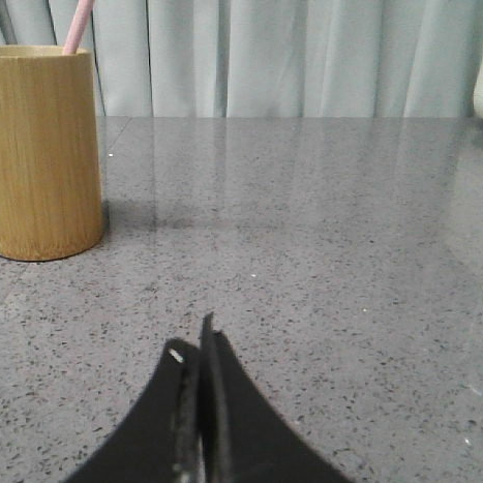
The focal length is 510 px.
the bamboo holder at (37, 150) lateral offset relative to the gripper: 9.6 centimetres to the left
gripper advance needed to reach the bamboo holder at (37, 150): 21.2 centimetres
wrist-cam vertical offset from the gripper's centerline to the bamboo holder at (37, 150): 1.0 centimetres up
